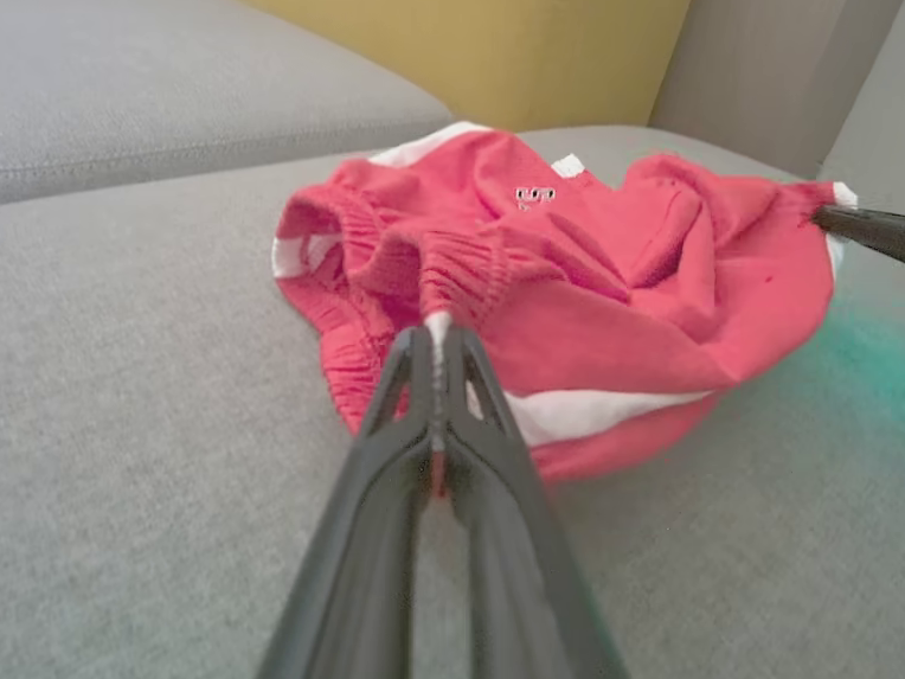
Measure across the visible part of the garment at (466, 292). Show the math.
True size: about 20.2 cm
Endpoints: (272, 259), (792, 349)
Size in the image = sqrt((792 - 272)^2 + (349 - 259)^2) = 528 px
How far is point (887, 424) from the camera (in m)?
0.257
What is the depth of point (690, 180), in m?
0.301
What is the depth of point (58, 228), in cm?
28.6
